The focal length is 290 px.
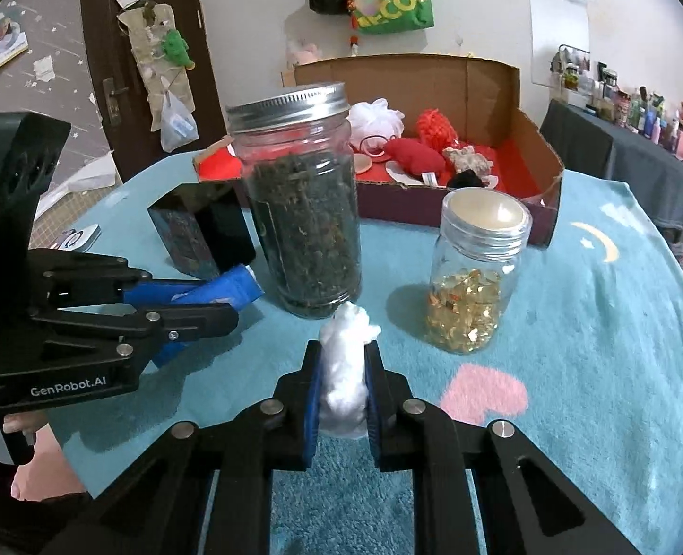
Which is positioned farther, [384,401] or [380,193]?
[380,193]

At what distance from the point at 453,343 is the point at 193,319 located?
131 mm

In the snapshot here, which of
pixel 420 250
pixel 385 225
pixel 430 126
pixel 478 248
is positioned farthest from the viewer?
pixel 430 126

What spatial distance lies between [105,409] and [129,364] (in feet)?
0.353

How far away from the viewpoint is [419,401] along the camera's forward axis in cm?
7.9

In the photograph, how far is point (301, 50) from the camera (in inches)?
44.10

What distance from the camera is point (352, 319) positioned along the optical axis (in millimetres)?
114

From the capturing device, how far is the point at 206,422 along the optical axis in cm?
12.8

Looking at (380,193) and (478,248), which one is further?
(380,193)

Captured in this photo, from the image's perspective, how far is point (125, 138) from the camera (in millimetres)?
995

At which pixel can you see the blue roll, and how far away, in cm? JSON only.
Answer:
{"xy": [236, 286], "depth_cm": 15.0}

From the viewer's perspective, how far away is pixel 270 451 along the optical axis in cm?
6.4

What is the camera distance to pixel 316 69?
0.387m

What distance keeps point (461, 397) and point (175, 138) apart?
1.587 m

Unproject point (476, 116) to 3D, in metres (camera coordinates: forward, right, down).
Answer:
(0.349, 0.200, -0.237)

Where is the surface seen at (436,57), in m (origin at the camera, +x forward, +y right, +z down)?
(0.313, 0.137, -0.314)

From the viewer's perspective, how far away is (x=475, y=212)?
0.107m

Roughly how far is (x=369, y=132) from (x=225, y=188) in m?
0.225

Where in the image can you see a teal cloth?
(602, 352)

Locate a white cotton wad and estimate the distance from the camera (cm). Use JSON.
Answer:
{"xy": [345, 376], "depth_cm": 9.6}
